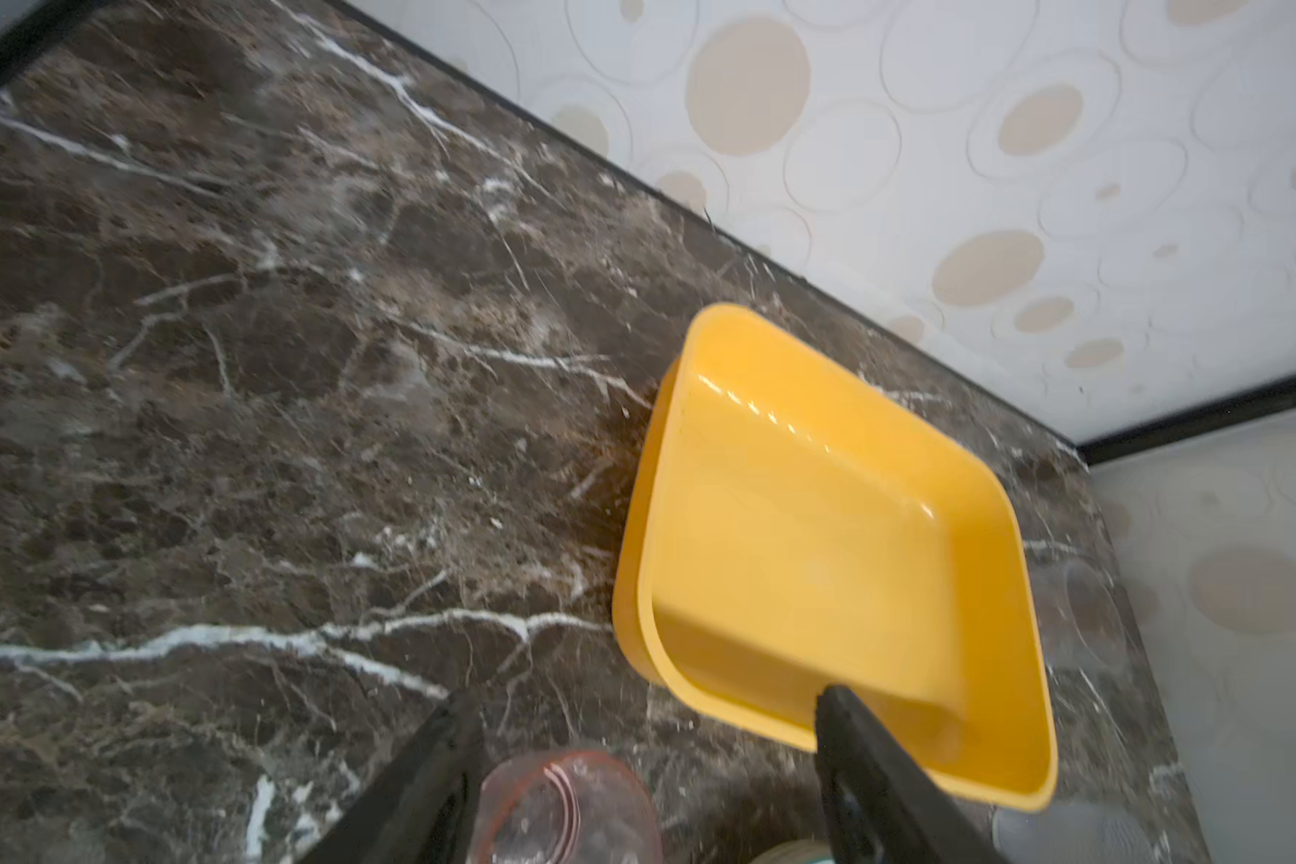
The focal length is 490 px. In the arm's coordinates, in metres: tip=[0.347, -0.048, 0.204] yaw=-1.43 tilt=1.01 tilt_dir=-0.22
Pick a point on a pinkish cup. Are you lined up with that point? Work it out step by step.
Pinkish cup: pixel (560, 816)
Where the gripper would land if lowered straight down: (455, 706)
Offset right in the picture ≈ 0.060 m
Offset up in the picture ≈ -0.049 m
Picture right, in the arm's axes = (cos(yaw), sin(yaw)) = (cos(-1.43), sin(-1.43)) = (0.140, -0.990)
Picture up, in the arm's axes = (-sin(yaw), cos(yaw)) = (0.990, 0.140)
Move = offset right × picture right + offset up × picture up = 0.060 × (0.140, -0.990) + (-0.049) × (0.990, 0.140) = (-0.040, -0.066) m
Goal = tip + move = (0.347, -0.048) + (-0.040, -0.066) = (0.307, -0.114) m
Distance to move = √((-0.040)² + (-0.066)²) = 0.077 m
Lined up (within 0.02 m)? 0.077 ≥ 0.02, so no
